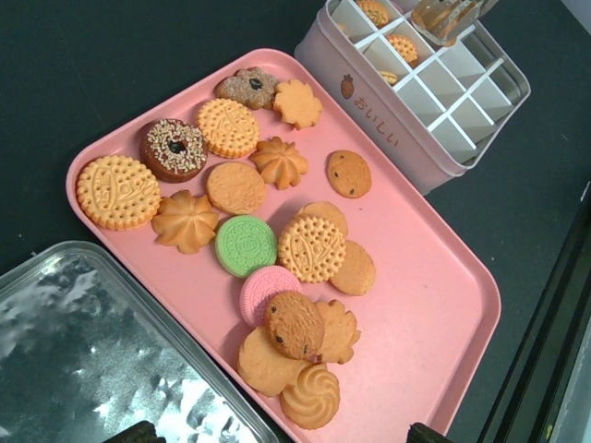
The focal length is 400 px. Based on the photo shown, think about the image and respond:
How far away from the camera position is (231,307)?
258mm

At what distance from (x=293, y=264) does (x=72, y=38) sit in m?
0.221

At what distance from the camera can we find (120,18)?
29.8 cm

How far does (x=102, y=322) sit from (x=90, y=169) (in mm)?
91

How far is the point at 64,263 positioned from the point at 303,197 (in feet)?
0.553

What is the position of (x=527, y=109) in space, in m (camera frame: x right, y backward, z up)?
(0.288, -0.506, 0.139)

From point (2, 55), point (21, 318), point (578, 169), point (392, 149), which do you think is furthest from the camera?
point (578, 169)

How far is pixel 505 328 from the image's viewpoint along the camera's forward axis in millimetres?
362

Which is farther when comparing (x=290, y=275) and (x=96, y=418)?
(x=290, y=275)

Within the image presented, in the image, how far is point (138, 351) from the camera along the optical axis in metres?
0.226

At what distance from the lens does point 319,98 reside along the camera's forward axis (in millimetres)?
345

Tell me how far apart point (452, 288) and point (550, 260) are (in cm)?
15.2

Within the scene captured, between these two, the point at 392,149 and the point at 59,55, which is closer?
the point at 59,55

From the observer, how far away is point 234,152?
287 mm

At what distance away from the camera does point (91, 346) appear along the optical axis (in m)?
0.217

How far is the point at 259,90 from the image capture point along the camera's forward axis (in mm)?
314

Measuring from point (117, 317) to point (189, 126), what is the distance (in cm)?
13.1

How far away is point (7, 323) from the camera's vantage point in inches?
7.99

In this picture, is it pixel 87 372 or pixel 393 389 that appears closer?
pixel 87 372

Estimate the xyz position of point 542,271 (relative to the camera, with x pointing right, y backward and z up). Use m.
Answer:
(0.250, -0.412, -0.051)

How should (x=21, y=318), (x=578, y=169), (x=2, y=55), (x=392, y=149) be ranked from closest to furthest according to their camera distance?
1. (x=21, y=318)
2. (x=2, y=55)
3. (x=392, y=149)
4. (x=578, y=169)

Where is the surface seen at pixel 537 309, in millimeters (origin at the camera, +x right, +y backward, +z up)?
(231, -389, -84)

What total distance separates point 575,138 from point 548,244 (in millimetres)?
194
